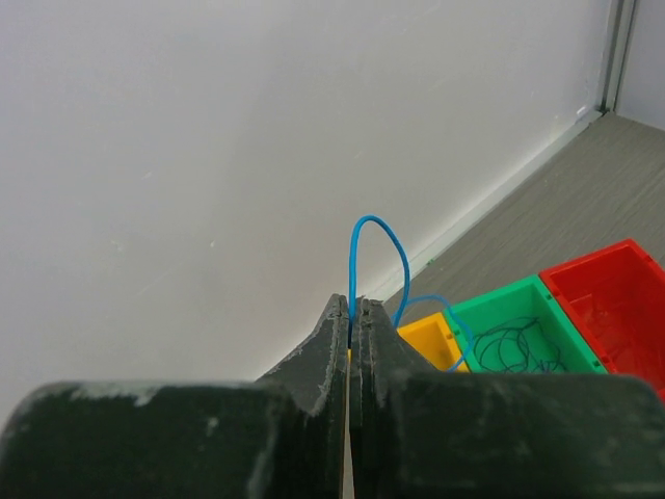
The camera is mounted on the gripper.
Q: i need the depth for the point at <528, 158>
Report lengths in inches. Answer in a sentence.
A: In this image, the depth of the point at <528, 158> is roughly 29.5 inches.
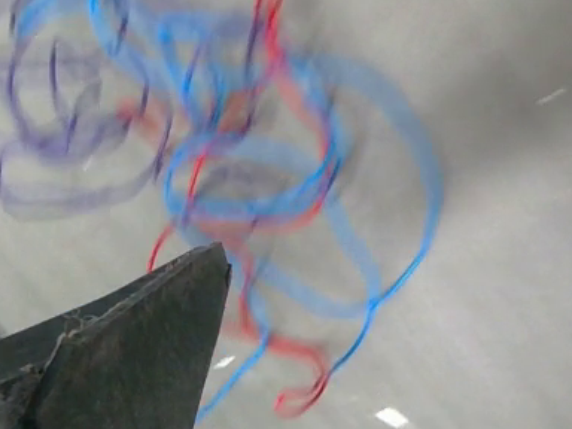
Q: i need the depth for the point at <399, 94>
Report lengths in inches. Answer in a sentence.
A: In this image, the depth of the point at <399, 94> is roughly 9.9 inches.
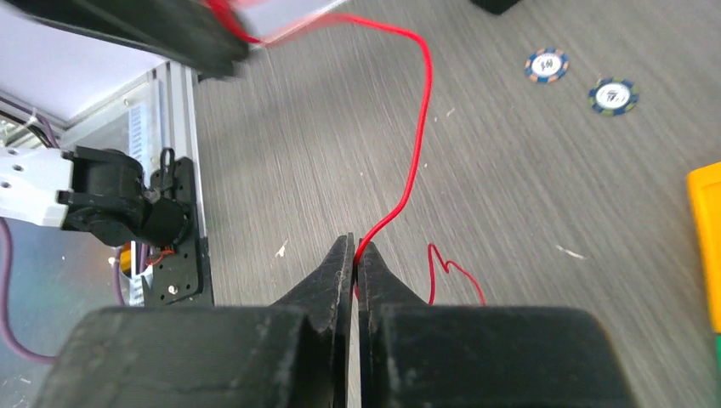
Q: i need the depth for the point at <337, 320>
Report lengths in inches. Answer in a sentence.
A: In this image, the depth of the point at <337, 320> is roughly 2.8 inches.
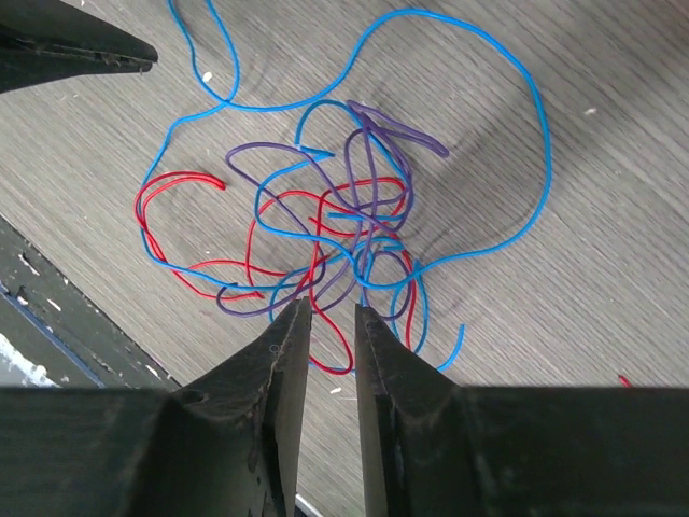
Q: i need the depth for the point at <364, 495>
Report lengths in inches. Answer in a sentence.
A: In this image, the depth of the point at <364, 495> is roughly 12.0 inches.
